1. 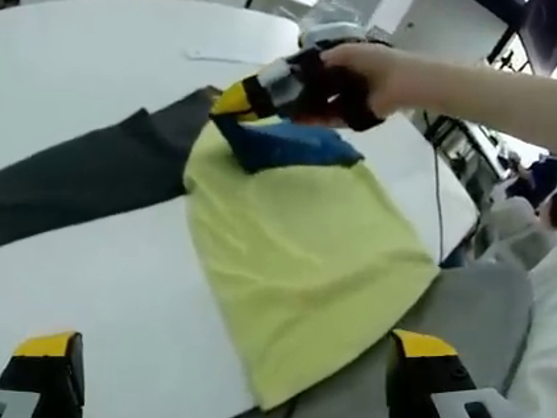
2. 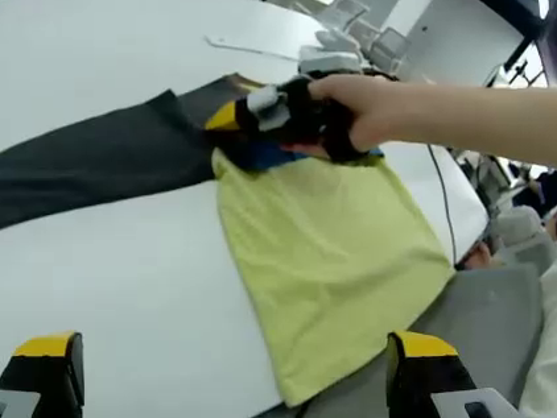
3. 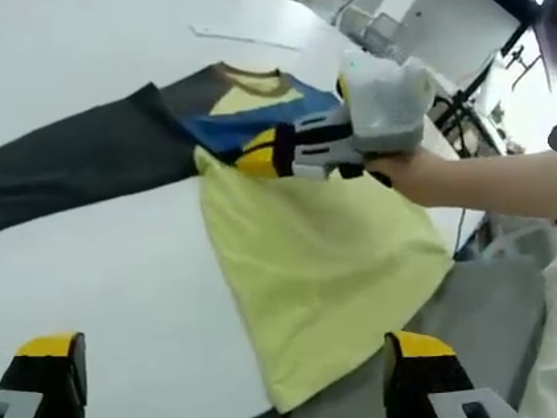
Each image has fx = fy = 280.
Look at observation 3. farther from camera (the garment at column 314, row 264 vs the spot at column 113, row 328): the garment at column 314, row 264
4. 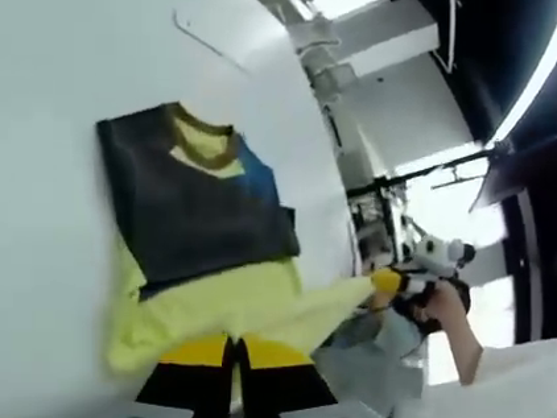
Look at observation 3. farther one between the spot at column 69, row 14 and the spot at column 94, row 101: the spot at column 69, row 14
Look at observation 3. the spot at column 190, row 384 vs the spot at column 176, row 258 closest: the spot at column 190, row 384
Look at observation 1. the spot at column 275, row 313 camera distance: 9.9 in
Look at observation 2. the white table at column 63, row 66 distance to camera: 11.2 in
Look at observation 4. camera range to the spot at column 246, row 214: 14.8 in
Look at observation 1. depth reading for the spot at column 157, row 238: 9.8 in
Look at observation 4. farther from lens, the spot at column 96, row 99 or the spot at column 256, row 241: the spot at column 256, row 241
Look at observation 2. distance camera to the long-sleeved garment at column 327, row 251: 11.8 in
